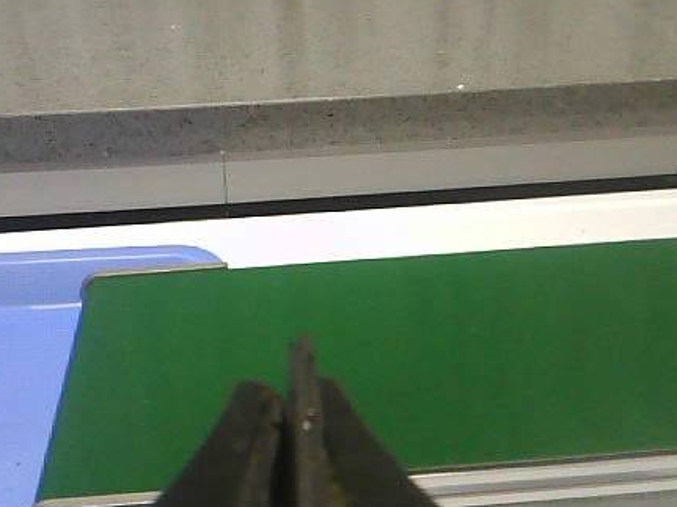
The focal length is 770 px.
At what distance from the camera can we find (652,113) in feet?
1.945

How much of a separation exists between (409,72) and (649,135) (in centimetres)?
19.2

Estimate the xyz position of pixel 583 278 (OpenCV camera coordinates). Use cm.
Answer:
(12.7, 1.3, 41.3)

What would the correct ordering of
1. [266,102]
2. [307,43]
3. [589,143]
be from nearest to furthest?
[266,102], [589,143], [307,43]

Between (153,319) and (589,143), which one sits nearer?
(153,319)

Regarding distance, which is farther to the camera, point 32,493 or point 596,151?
point 596,151

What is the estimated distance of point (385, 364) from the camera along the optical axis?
1.164 feet

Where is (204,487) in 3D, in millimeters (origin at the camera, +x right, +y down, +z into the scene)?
(-15, 26, 84)

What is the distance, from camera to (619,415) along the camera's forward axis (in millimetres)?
331

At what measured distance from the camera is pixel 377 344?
36.7cm

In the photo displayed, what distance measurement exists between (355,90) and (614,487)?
338 millimetres

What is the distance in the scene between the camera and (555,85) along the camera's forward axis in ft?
1.880

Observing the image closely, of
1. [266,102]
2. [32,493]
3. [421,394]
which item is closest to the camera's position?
[421,394]

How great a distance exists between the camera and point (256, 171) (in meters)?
0.580

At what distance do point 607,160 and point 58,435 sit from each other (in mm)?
472

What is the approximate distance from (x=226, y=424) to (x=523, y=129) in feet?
1.714

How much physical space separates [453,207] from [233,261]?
0.180 meters

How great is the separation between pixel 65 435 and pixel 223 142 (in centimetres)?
29.0

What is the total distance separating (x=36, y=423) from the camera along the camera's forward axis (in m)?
0.406

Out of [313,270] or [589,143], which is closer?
[313,270]

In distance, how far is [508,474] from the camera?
30.9cm

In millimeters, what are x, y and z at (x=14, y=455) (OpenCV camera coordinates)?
(-166, 104, 386)

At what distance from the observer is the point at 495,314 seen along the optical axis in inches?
15.23
